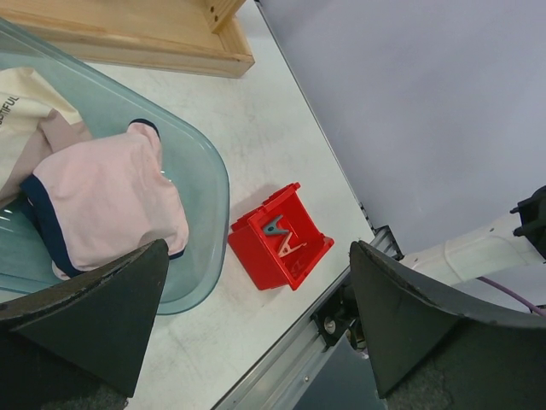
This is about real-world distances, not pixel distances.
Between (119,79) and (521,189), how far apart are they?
0.78 meters

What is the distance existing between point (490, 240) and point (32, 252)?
0.55 meters

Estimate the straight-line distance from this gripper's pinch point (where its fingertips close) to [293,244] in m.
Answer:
0.46

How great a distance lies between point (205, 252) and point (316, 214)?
34.6 centimetres

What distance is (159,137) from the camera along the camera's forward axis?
433mm

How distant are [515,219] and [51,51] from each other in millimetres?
587

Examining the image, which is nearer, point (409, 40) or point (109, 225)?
point (109, 225)

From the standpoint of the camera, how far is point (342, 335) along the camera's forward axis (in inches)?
24.12

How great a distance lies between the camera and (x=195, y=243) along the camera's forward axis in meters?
0.42

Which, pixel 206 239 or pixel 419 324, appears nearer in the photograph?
pixel 419 324

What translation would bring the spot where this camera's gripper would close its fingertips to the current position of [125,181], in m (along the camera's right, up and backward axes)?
(-0.144, 0.045, -0.192)

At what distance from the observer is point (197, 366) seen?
0.42 m

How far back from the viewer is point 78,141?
35.7 cm

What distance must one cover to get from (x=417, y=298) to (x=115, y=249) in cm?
30.9

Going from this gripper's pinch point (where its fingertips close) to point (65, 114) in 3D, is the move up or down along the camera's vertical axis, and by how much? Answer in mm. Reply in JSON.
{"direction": "up", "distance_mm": 127}

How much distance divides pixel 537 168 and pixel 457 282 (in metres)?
0.35

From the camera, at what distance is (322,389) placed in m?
0.55

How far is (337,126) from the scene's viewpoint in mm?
872

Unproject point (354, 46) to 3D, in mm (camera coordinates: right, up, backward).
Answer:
(197, 383, -787)

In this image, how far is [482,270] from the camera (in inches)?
18.29

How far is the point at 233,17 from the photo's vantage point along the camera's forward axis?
2.086 ft

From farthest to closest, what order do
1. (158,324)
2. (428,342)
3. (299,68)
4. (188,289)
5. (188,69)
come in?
(299,68)
(188,69)
(158,324)
(188,289)
(428,342)

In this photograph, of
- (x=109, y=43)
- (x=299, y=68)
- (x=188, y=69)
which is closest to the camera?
(x=109, y=43)

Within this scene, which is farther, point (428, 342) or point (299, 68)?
point (299, 68)

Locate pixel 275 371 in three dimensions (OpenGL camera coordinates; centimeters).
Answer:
(0.6, -24.1, -49.4)

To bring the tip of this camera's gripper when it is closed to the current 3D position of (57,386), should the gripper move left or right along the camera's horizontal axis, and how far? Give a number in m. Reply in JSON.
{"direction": "left", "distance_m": 0.043}

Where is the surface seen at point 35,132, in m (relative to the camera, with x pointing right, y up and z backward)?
(-0.243, 0.078, -0.342)
